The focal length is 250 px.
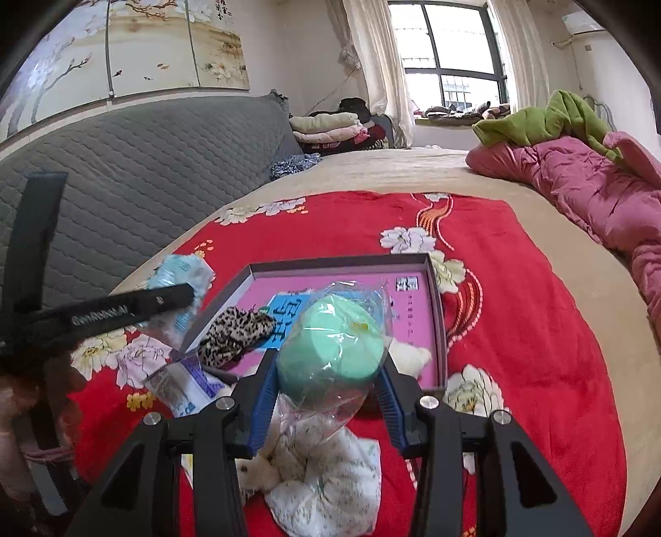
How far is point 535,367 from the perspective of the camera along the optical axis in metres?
0.186

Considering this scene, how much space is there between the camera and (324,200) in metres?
0.646

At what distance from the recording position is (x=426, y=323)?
10.48 inches

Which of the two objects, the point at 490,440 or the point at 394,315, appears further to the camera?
the point at 394,315

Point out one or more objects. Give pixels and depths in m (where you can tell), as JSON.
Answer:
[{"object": "grey headboard", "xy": [124, 165]}, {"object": "blue-and-white packet", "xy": [182, 384], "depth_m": 0.191}, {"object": "leopard-print scrunchie", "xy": [234, 335], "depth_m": 0.273}, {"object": "clear bag", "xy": [331, 343]}, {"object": "floral white cloth", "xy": [326, 475], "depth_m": 0.137}]

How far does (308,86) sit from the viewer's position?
2.026 meters

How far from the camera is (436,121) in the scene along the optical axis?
2.081 meters

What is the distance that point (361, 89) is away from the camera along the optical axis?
2.031 meters

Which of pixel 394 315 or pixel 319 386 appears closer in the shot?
pixel 319 386

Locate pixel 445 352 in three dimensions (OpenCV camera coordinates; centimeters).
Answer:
(9.9, 5.3, 19.3)

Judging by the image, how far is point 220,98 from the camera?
0.980 m

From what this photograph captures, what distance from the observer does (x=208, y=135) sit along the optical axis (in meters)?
0.863

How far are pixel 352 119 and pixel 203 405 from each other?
1.920m

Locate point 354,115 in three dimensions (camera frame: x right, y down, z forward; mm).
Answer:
(200, -1307, 1578)

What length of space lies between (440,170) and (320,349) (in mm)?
1038

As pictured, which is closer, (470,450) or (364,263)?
(470,450)

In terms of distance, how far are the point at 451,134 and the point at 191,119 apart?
8.106 feet

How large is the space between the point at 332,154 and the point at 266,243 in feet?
4.805
